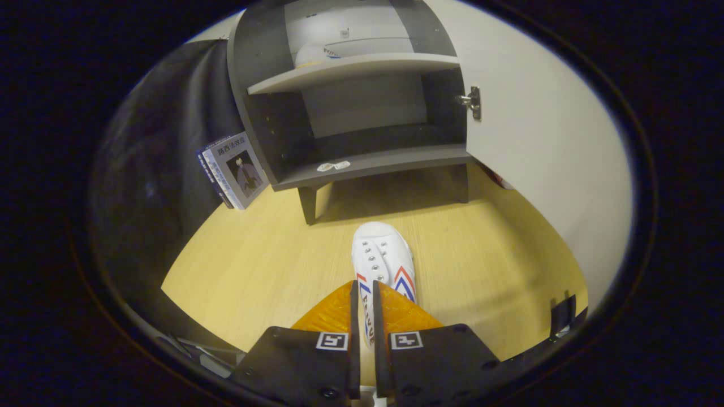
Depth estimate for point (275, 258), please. Roughly 32.3cm.
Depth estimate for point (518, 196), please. Roughly 33.4cm.
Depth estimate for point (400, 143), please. Roughly 35.4cm.
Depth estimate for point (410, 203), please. Roughly 38.9cm.
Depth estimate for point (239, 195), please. Roughly 49.2cm.
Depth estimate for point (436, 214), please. Roughly 34.8cm.
